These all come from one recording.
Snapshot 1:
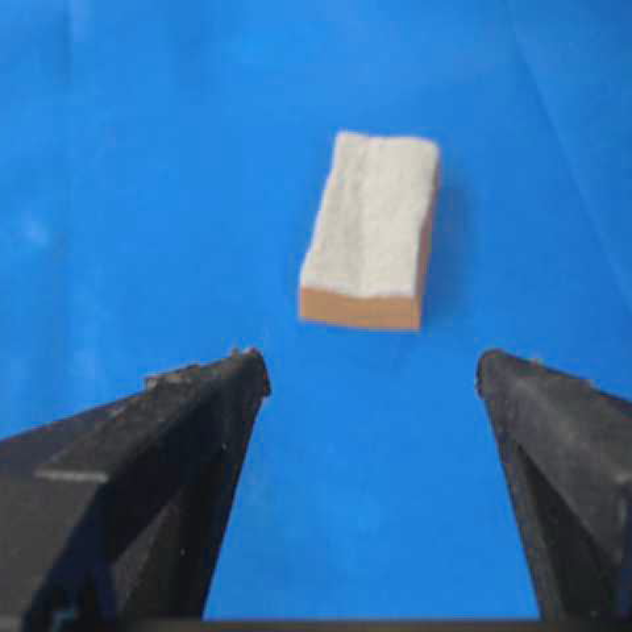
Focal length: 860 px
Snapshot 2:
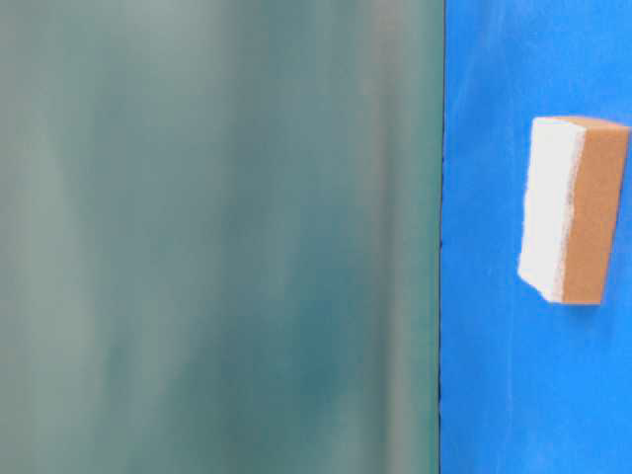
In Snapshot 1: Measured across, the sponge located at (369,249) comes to 5.8 cm.
